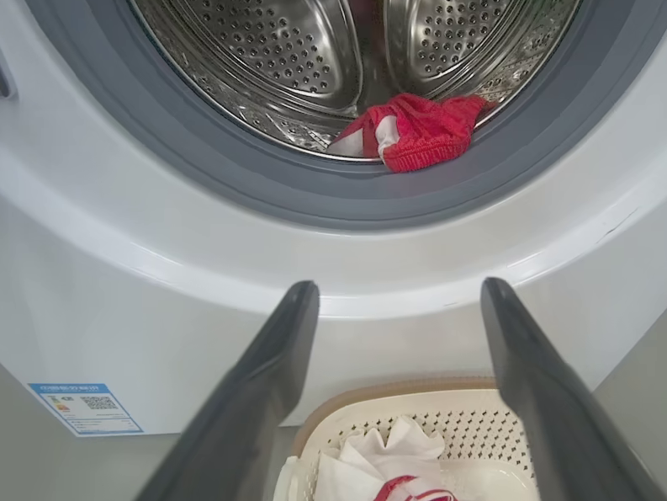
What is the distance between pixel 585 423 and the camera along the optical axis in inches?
2.33

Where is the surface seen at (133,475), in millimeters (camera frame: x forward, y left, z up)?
(487, 213, -242)

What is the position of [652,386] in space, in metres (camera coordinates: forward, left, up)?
(0.517, -0.440, -0.193)

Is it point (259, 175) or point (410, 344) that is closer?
point (259, 175)

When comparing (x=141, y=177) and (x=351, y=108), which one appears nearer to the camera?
(x=141, y=177)

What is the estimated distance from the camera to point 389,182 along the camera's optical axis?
0.308 m

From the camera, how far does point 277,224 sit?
0.306 metres

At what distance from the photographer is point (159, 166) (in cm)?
27.4

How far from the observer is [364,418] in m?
0.419

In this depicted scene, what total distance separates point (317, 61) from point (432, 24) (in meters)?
0.162

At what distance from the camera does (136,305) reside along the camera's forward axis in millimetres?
341

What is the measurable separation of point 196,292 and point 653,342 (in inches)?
25.03

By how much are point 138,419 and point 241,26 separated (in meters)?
0.473

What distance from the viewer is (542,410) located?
2.57 inches

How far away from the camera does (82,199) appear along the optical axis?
0.289 meters

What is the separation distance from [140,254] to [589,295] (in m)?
0.361

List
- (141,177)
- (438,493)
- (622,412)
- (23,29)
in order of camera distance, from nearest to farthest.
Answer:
(23,29), (141,177), (438,493), (622,412)

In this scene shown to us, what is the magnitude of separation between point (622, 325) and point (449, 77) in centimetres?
38.7

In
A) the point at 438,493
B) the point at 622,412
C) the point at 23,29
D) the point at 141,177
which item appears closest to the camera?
the point at 23,29

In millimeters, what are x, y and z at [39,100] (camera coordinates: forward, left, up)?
(243, 162, 83)

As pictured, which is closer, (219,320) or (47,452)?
(219,320)

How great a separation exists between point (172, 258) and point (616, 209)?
0.330 meters

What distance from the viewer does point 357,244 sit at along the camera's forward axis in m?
0.318
